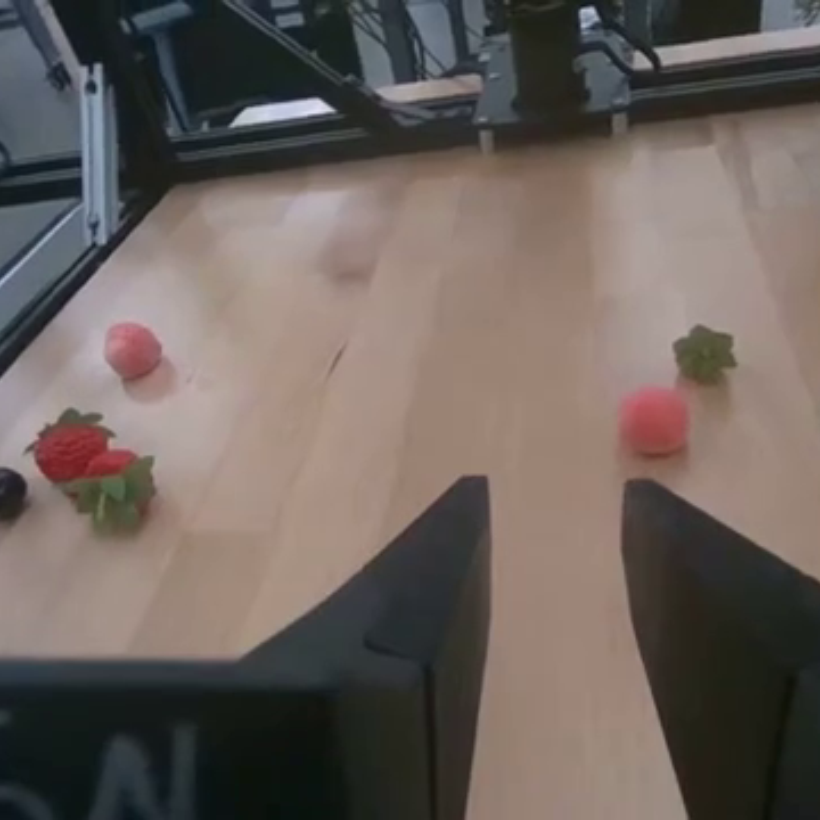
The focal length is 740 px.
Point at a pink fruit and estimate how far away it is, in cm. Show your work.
Position in the image: (133, 345)
Edges: (110, 329), (152, 371)
Span in pixels = √((152 − 110)² + (371 − 329)²) = 59 px
Physical span ≈ 3.4 cm
Depth = focal length × physical span / span in pixels = 740 × 3.4 / 59 = 42.6 cm
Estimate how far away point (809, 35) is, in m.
0.64
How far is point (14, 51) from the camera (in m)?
4.83
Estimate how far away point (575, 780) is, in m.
0.22
